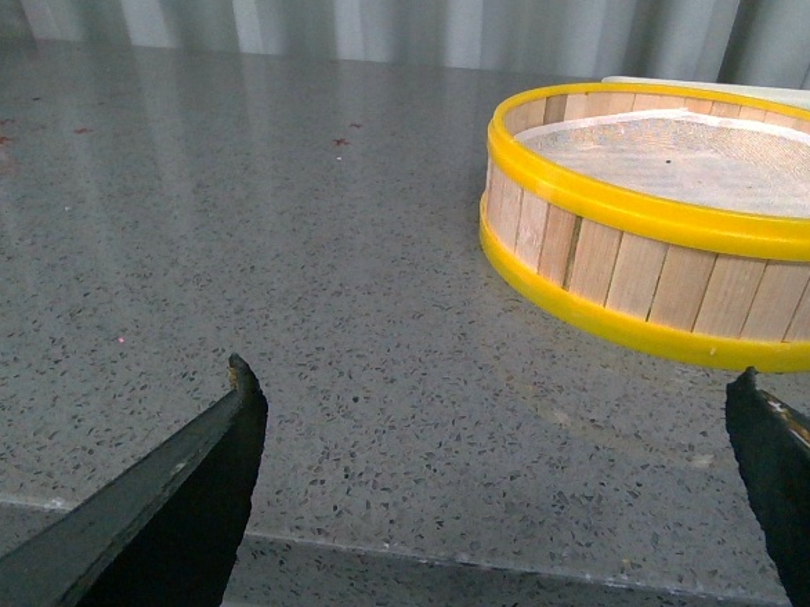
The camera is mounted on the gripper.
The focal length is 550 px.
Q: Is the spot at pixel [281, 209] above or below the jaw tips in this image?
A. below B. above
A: B. above
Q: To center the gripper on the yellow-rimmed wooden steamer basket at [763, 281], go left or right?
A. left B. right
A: B. right
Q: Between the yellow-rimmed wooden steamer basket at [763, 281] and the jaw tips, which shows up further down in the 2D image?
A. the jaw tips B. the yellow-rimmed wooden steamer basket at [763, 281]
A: A. the jaw tips
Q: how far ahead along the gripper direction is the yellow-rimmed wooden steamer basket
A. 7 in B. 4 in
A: B. 4 in
